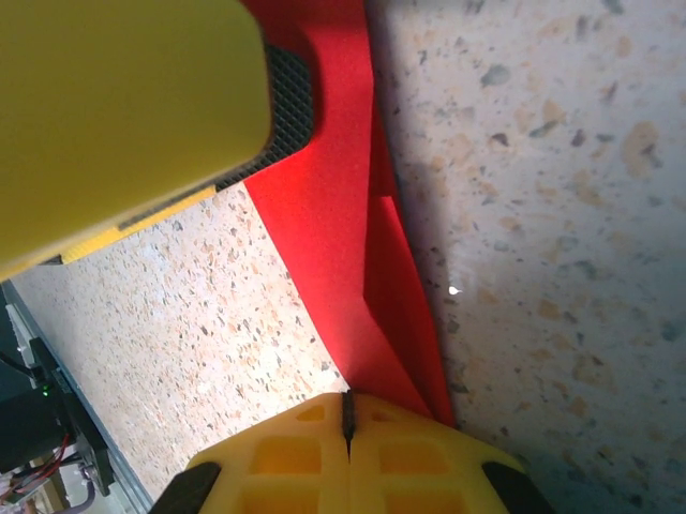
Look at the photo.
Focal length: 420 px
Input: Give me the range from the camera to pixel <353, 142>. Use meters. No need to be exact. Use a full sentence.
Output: Seen from the camera, pixel <353, 142> lies at a depth of 0.07 m.
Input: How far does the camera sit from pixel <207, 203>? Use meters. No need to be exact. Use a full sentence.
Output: The camera sees pixel <207, 203> at a depth of 0.12 m.
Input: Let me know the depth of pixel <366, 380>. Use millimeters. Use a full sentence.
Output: The depth of pixel <366, 380> is 89 mm.
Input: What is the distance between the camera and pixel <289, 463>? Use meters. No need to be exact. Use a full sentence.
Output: The z-distance from the camera to pixel <289, 463> is 0.07 m.
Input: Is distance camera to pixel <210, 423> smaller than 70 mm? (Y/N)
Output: N
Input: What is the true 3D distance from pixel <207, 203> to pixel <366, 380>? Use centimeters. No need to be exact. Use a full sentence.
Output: The direct distance between pixel <207, 203> and pixel <366, 380> works out to 7 cm.
